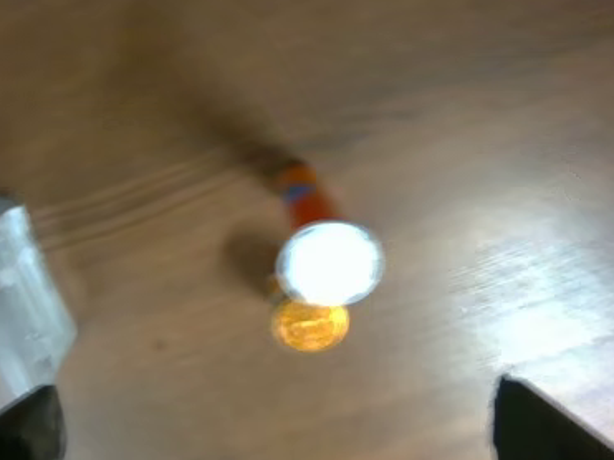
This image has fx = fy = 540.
- Say how far the tool tip is from the white cap seen at (331, 258). (Unit: cm)
- 11.5cm
